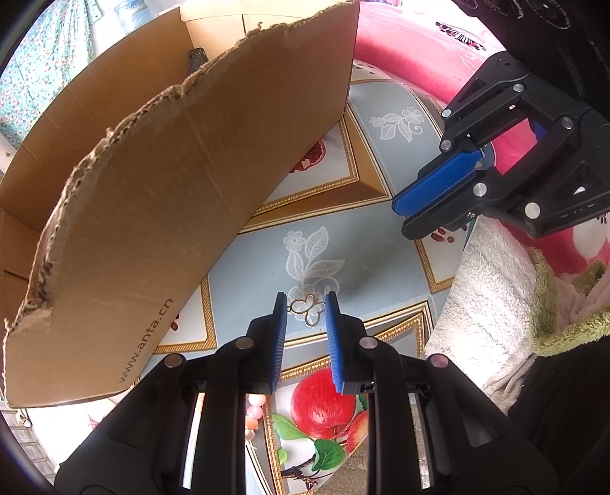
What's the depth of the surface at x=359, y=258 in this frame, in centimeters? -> 15
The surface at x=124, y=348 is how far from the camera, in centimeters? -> 9
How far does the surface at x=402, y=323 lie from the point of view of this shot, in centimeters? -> 13
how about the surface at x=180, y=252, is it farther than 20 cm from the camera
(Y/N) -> N
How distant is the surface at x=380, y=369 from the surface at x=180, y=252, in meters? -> 0.10
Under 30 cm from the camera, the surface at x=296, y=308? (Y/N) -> Y
